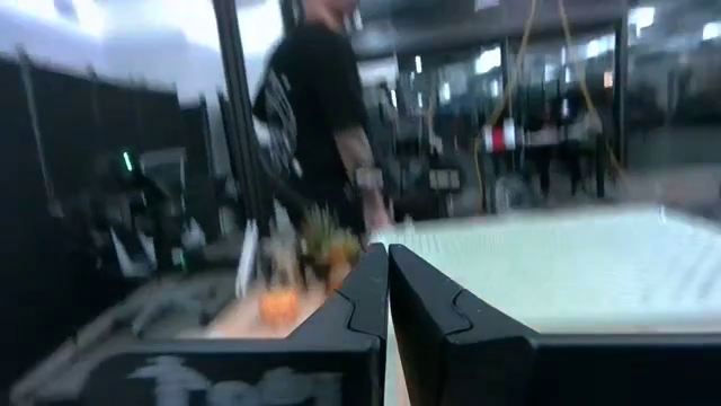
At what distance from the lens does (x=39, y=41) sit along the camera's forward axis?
7.214 feet

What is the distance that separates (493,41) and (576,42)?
2.504 ft

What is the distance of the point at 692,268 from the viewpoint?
10.17 inches

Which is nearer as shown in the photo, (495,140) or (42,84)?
(42,84)

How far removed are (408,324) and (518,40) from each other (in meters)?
3.997

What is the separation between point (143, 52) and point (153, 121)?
0.525 metres

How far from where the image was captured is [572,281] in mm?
263

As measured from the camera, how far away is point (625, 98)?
349.1cm

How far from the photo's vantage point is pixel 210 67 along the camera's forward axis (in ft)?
10.249

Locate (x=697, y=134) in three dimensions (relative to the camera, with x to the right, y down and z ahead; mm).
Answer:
(3278, -672, 3509)

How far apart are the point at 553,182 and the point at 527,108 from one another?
77.4 centimetres

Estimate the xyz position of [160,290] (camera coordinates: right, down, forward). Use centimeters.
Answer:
(-144.3, 62.4, 264.1)

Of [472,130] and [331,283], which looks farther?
[472,130]

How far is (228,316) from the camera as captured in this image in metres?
0.605

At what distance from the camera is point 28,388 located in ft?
5.777

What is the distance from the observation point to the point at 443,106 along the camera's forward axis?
11.788ft

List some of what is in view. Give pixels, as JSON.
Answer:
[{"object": "person", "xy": [321, 113]}]

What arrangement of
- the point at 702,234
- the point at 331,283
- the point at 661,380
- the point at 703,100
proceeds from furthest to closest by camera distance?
the point at 703,100, the point at 331,283, the point at 702,234, the point at 661,380
